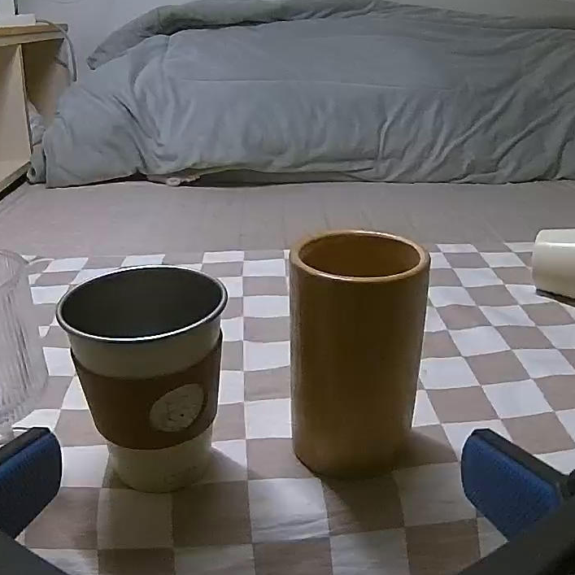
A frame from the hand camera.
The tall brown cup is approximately 2.6 inches in width.
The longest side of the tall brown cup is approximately 5.3 inches.
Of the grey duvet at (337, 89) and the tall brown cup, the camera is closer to the tall brown cup.
